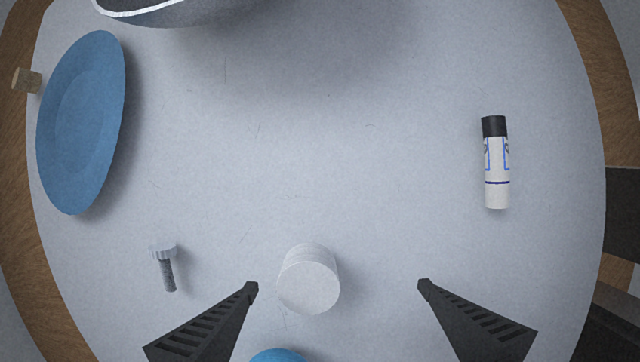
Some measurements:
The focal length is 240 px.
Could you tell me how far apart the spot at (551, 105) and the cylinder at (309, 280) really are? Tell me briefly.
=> Best guess: 28.4 cm.
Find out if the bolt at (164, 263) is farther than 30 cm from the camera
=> no
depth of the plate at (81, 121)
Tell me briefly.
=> About 14.7 cm from the camera.
